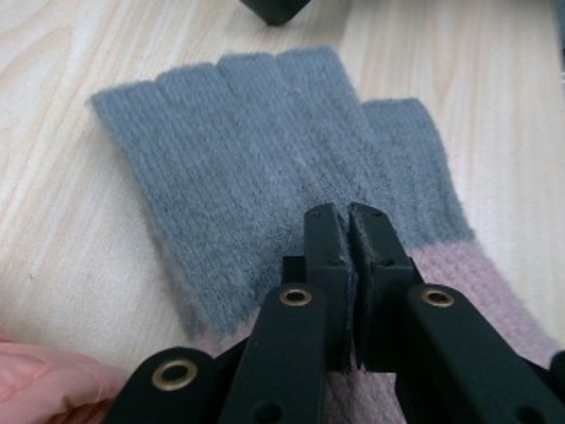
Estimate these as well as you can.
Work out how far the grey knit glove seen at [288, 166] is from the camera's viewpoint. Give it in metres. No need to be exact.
about 0.15m

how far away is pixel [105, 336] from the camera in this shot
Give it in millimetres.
about 124mm

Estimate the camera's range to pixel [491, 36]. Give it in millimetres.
about 199mm

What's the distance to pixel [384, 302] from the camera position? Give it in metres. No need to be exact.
about 0.08m

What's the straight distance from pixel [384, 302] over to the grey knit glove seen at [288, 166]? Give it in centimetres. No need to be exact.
about 8cm

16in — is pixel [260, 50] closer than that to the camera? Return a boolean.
true

